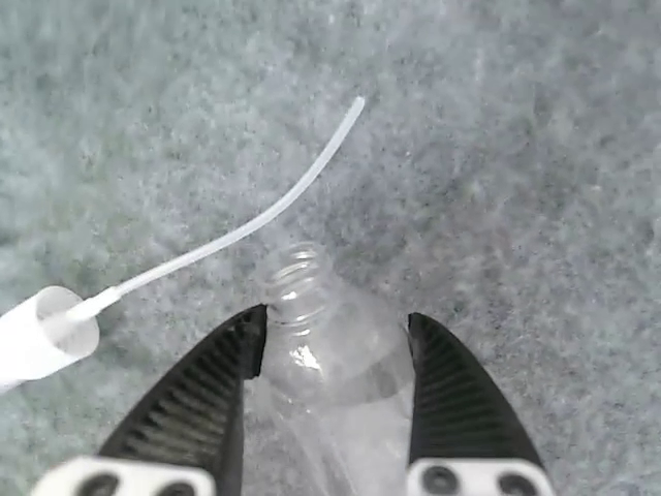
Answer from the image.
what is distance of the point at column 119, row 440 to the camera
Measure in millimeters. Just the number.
83

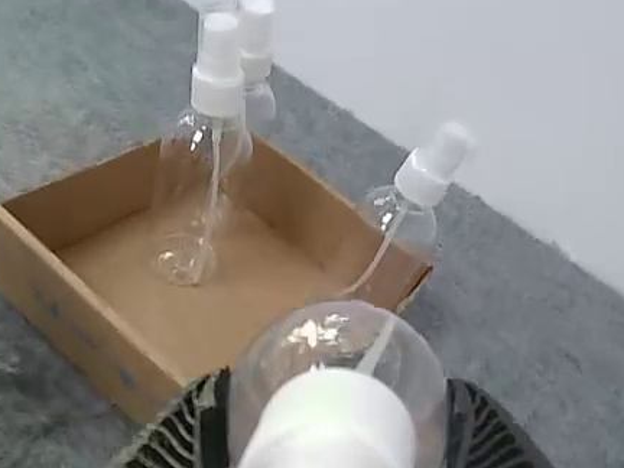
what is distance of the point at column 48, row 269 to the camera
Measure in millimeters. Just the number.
320

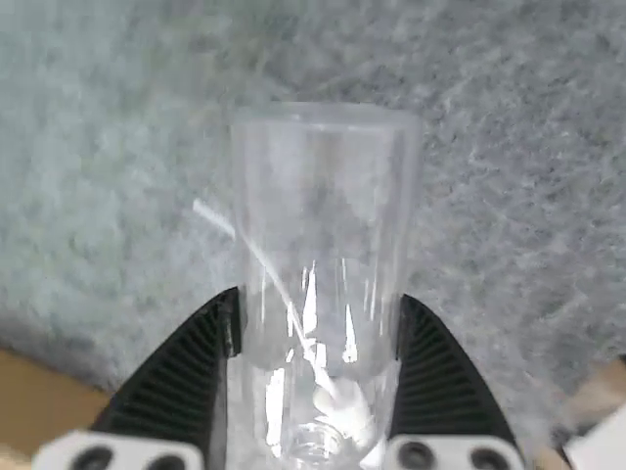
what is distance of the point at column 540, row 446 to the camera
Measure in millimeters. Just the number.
213

